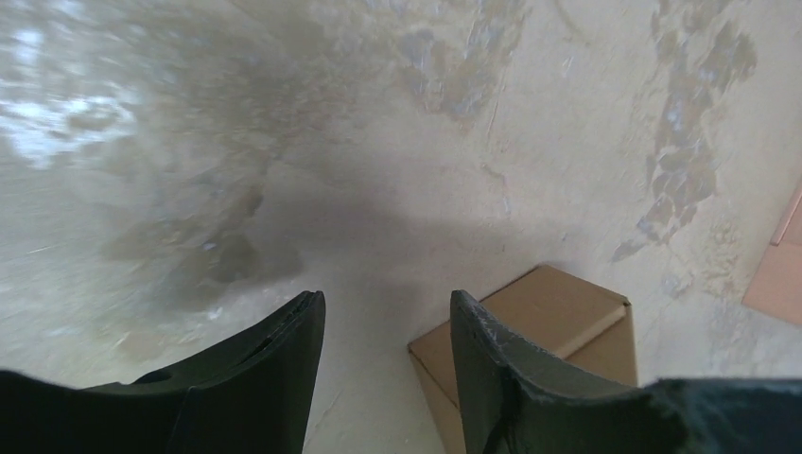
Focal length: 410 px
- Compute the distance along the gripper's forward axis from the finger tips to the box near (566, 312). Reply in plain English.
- 0.019 m or so.
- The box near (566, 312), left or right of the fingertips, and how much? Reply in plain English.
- Best guess: 0.083 m right.
